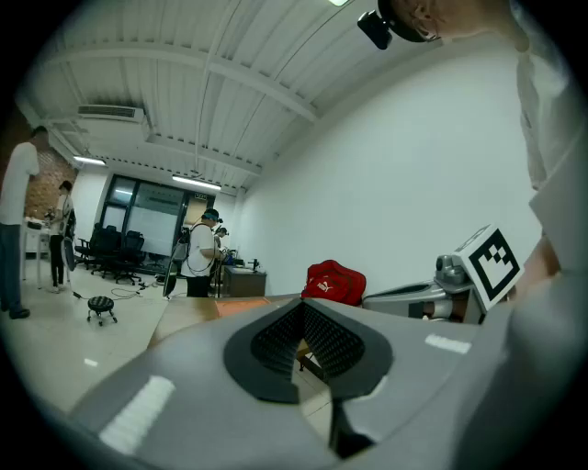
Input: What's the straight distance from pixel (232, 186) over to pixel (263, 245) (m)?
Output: 2.725
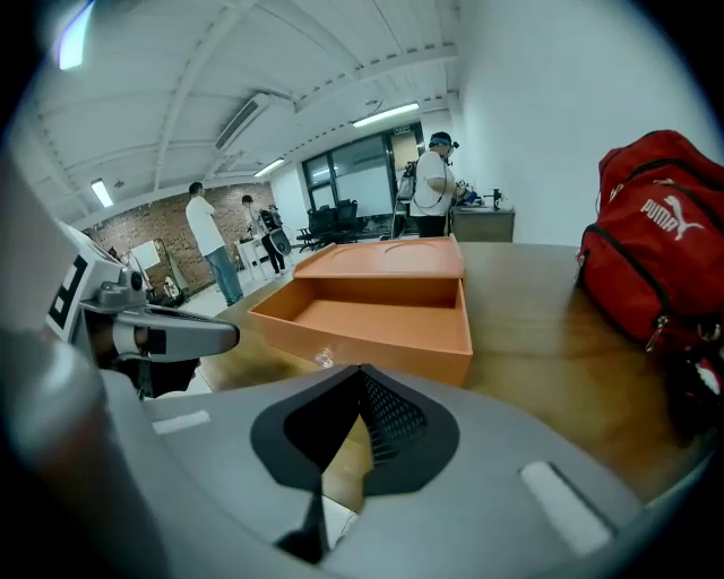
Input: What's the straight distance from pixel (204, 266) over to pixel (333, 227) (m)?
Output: 3.351
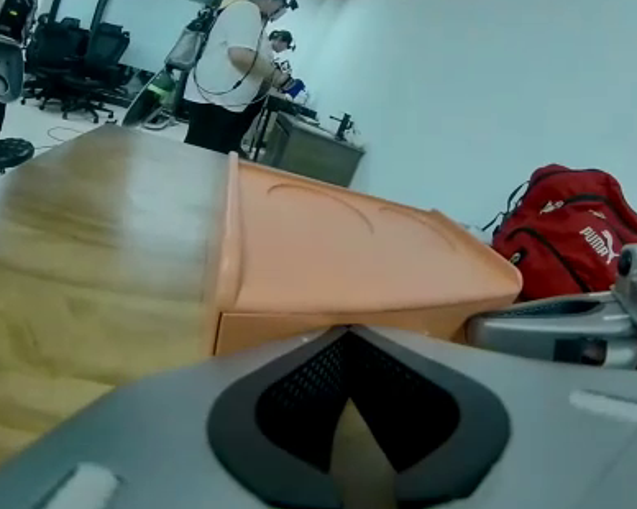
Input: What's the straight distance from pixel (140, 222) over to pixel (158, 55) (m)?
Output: 4.075
